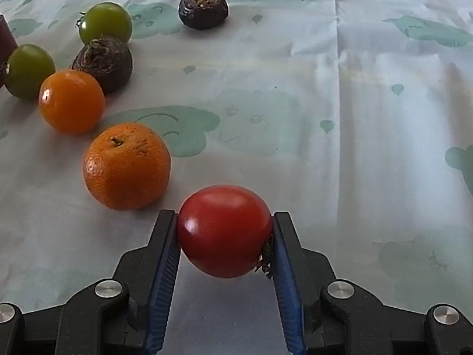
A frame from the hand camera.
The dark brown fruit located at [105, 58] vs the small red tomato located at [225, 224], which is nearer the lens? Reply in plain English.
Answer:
The small red tomato.
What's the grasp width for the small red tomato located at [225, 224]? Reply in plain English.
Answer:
Just about 0.028 metres.
